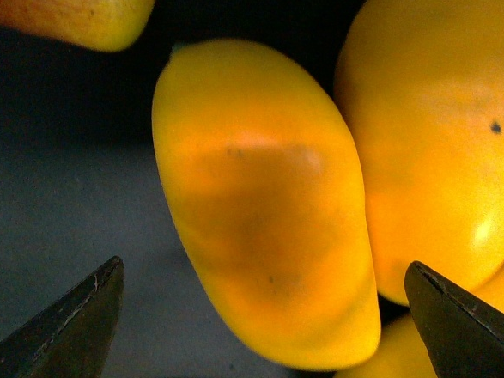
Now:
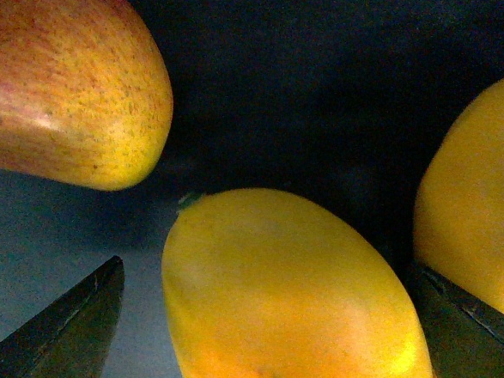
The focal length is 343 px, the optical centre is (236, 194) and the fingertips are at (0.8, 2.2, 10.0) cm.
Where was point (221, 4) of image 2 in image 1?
out of view
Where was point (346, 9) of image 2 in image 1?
out of view
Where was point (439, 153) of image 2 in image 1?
[354, 24]
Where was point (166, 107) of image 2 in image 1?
out of view
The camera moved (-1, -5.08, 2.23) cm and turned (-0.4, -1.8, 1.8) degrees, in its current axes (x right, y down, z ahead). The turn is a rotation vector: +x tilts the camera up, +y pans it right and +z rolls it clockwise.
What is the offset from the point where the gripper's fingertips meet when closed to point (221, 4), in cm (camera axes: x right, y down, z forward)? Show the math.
Match in image 1: out of view, so can't triangulate
Estimated depth ≈ 11.3 cm
Right of the camera = (x - centre x) · depth / focal length = (221 - 236) · 11.3 / 343 = -0.5 cm
Down from the camera = (y - centre y) · depth / focal length = (4 - 194) · 11.3 / 343 = -6.3 cm
Offset = (right, down, depth) - fingertips = (-0.5, -6.3, 11.3) - (0.8, 2.2, 10.0) = (-1.3, -8.5, 1.3) cm
Would closing now pinch that exact spot? no
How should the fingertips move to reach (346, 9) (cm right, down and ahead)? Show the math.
Match in image 1: out of view, so can't triangulate
Estimated depth ≈ 11.3 cm
Right of the camera = (x - centre x) · depth / focal length = (346 - 236) · 11.3 / 343 = 3.6 cm
Down from the camera = (y - centre y) · depth / focal length = (9 - 194) · 11.3 / 343 = -6.1 cm
Offset = (right, down, depth) - fingertips = (3.6, -6.1, 11.3) - (0.8, 2.2, 10.0) = (2.8, -8.3, 1.3) cm
Would closing now pinch that exact spot? no
